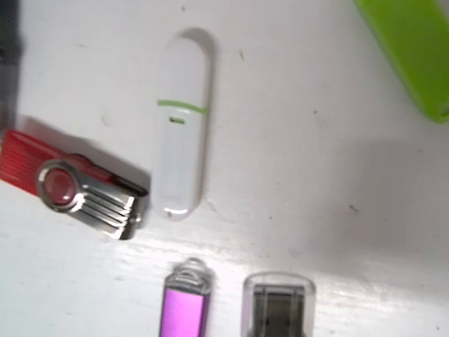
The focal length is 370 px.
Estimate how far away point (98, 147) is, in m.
0.13
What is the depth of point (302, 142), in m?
0.12
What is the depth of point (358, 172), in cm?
12.3
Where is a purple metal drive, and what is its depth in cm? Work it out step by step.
Position in the image: (189, 283)
Edges: (160, 327), (204, 334)
Span in the image = sqrt((204 - 160)**2 + (334 - 327)**2) = 45 px
True span ~ 1.6 cm
Distance from the camera = focal length * true span / span in the image = 370 * 1.6 / 45 = 13.2 cm
